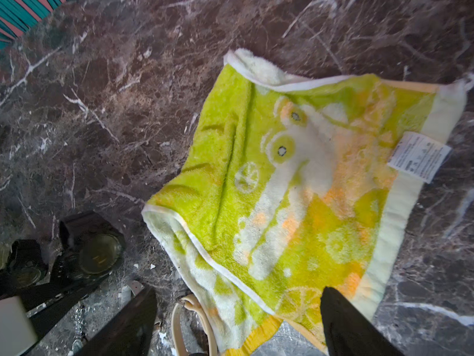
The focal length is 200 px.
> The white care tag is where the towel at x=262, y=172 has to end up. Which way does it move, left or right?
Right
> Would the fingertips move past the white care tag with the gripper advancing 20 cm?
Yes
